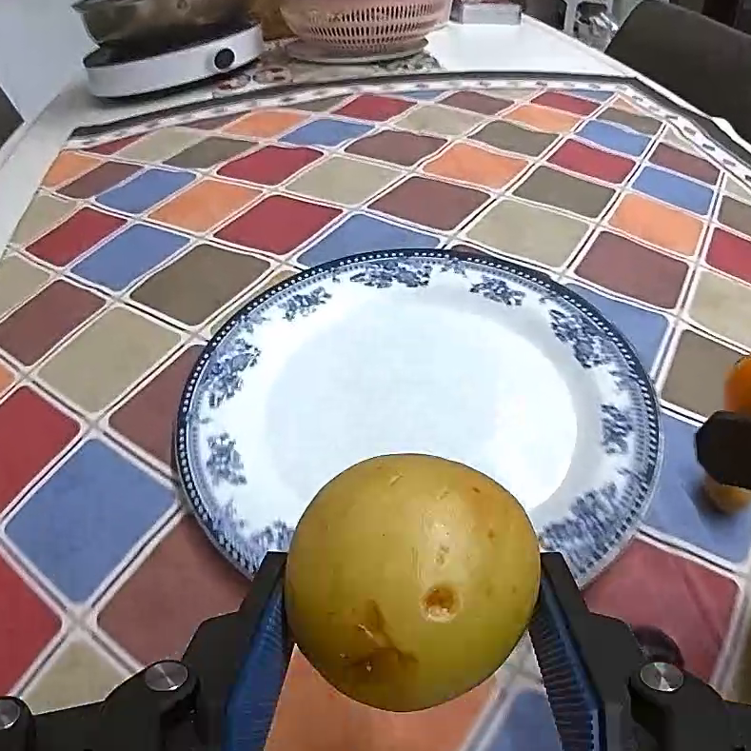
For the large yellow fruit near (x=412, y=581) to get to the white cooker near (x=177, y=48), it must be dragged across the image to the left.
the depth move for the large yellow fruit near (x=412, y=581) to reach the blue-and-white plate near (x=420, y=400), relative to the camera, is farther
Along the image's vertical axis, the large yellow fruit near (x=412, y=581) is displaced from the white cooker near (x=177, y=48) in this direction: down.
The blue-and-white plate near (x=420, y=400) sits, compared with the white cooker near (x=177, y=48), to the right in the photo.
